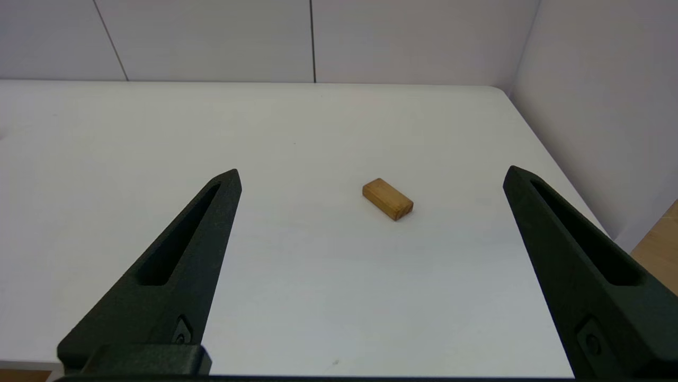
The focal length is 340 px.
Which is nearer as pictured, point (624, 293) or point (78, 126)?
point (624, 293)

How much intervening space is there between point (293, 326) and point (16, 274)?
0.282 meters

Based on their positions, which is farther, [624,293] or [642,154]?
[642,154]

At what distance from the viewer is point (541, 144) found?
512 millimetres

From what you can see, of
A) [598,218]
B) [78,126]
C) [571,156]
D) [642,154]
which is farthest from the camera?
[78,126]

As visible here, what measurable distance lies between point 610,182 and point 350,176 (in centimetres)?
31.1

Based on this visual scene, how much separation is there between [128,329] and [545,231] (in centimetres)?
10.4

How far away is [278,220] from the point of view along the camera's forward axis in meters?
0.388

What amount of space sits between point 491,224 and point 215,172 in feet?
1.155

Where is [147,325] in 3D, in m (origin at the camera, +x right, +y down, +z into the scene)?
(-0.037, 0.026, 0.066)

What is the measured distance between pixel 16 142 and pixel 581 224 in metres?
0.718

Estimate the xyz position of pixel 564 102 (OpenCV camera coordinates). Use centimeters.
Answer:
(32.8, -13.1, 49.4)

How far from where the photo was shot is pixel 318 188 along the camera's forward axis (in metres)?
0.434

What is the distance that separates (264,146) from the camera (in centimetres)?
51.2

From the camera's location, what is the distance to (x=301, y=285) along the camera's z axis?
321 millimetres

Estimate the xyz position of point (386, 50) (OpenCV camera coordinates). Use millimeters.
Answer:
(86, -260, 624)

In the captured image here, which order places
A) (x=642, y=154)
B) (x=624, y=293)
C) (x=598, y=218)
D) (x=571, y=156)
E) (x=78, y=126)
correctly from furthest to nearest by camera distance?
(x=78, y=126) → (x=571, y=156) → (x=598, y=218) → (x=642, y=154) → (x=624, y=293)

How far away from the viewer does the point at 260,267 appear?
338 mm

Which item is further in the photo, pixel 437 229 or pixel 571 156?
pixel 571 156

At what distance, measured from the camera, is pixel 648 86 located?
0.356 meters

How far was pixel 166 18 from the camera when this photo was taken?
60.1 centimetres

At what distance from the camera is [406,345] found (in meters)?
0.276

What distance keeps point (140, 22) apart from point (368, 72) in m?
0.421
